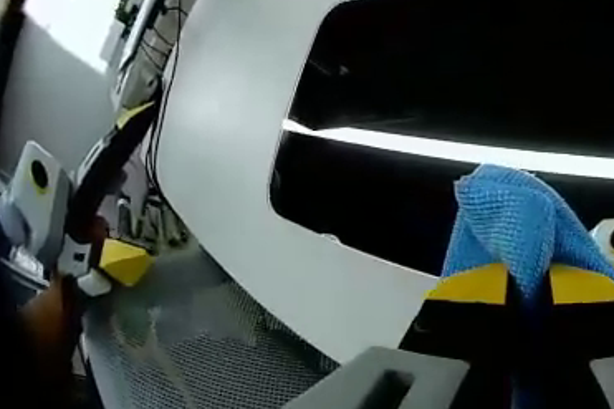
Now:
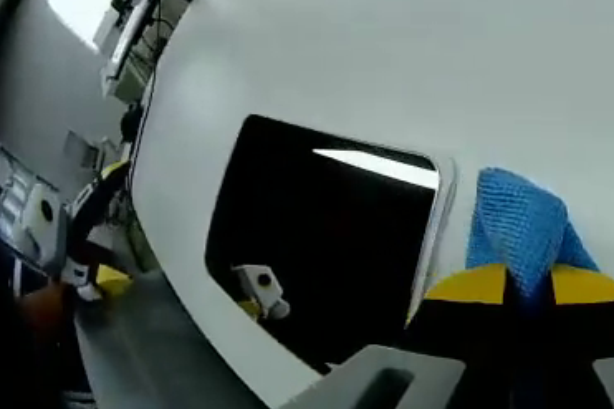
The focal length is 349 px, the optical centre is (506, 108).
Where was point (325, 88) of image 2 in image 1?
out of view
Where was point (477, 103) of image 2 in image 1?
out of view
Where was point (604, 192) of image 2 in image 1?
out of view
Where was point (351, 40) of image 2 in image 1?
out of view
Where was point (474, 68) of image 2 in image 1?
out of view
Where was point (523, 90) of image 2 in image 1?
out of view
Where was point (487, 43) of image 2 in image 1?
out of view
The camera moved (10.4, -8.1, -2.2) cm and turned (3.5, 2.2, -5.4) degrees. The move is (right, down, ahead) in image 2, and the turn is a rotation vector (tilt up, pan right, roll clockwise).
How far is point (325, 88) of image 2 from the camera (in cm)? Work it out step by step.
Same point in image 1: out of view, so can't triangulate
Estimated depth: about 24.2 cm
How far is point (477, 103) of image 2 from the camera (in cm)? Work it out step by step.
Same point in image 1: out of view, so can't triangulate
Estimated depth: about 20.4 cm
